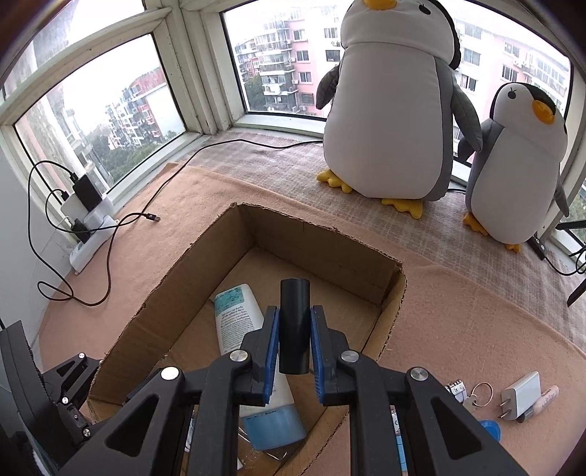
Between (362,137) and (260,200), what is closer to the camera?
(362,137)

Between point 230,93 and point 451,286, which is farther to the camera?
point 230,93

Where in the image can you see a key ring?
(480,394)

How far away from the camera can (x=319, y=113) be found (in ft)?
1.256

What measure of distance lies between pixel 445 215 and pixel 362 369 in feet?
0.895

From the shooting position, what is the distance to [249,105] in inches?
17.95

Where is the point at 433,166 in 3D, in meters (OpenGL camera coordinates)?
(0.159, 0.100, -0.208)

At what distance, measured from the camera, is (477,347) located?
0.153 meters

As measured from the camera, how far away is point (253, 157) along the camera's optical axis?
381mm

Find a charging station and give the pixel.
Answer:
(90, 220)

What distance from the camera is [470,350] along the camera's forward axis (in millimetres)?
154

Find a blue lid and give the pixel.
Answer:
(491,428)

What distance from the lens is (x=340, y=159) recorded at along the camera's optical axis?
265 millimetres

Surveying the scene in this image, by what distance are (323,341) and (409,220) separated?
8.89 inches

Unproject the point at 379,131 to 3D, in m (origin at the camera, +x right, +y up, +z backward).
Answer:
(0.092, 0.132, -0.206)

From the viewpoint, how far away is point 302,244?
0.658ft

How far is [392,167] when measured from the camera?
0.227 m

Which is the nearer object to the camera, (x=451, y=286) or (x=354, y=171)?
(x=451, y=286)

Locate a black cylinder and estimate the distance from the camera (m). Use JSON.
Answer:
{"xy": [294, 326], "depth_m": 0.110}

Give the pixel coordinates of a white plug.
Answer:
(520, 399)

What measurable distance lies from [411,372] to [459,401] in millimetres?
145

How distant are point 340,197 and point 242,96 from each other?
1.244 feet
